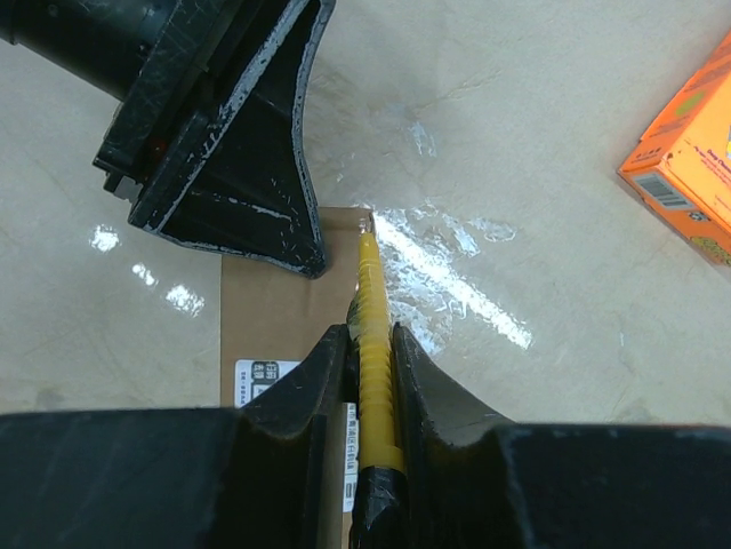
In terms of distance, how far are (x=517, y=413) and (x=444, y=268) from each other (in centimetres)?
11.2

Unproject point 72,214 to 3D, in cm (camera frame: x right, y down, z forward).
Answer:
(-18.7, -4.1, 27.5)

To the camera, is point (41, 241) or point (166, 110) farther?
point (41, 241)

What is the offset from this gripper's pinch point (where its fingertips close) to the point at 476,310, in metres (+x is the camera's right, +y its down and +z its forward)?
(0.069, 0.001, 0.149)

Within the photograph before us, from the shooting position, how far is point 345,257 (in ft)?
0.724

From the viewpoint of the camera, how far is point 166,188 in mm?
150

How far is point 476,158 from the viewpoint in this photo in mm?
291

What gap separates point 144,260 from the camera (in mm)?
280

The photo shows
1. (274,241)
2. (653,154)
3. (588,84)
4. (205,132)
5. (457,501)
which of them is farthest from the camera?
(588,84)

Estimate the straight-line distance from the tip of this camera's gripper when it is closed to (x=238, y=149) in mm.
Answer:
82

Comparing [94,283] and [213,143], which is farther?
[94,283]

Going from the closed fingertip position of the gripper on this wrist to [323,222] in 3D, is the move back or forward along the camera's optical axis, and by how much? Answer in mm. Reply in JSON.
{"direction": "forward", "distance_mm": 73}

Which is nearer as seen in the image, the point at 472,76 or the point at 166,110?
the point at 166,110

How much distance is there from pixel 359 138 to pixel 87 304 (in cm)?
20.0

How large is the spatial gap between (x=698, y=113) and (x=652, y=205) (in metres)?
0.061

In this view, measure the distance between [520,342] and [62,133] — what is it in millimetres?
319

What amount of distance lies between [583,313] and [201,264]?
25.4 centimetres

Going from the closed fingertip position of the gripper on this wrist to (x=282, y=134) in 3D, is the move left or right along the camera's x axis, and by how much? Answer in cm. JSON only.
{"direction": "left", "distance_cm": 3.1}

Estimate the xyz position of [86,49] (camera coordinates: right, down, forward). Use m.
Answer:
(-0.089, -0.072, 0.137)

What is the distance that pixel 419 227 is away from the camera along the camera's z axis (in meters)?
0.292

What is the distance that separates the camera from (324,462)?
68 millimetres

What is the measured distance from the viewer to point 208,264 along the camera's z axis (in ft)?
0.929

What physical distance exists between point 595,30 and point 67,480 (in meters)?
0.356

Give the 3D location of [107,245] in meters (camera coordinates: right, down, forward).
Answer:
(-0.166, -0.022, 0.278)

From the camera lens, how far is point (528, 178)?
0.295 metres

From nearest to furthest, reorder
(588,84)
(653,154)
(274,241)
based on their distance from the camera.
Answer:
1. (274,241)
2. (653,154)
3. (588,84)

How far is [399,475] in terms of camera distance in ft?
0.298
